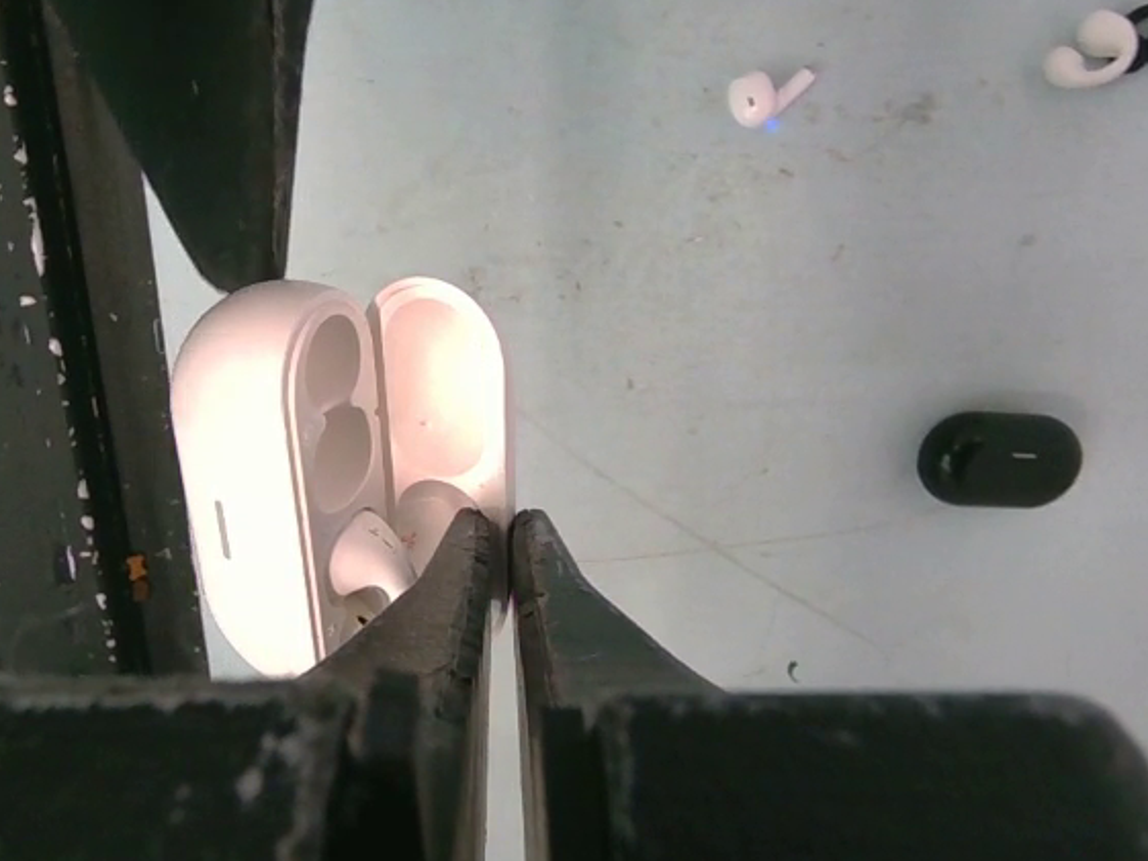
Query: If the white bud tows the lid behind it, which way is the pair heading in the image, right or left? Return JSON.
Result: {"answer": "right"}
Query: If the robot kept only the right half of the image, would the black case at (999, 459) still be visible? Return JSON.
Result: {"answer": "yes"}
Query: Flicking between left and right images of a stereo camera here, which would appear to jump more: the white bud or the lid? Return JSON.
Result: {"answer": "the lid"}
Query: Someone told to hand over the left one of the lid and the white bud, as seen in this photo, gives the lid. Was that wrong? Return JSON.
Result: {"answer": "no"}
Query: Is the white case at (244, 416) closer to the right or left edge of the photo? Return JSON.
Result: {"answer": "left"}
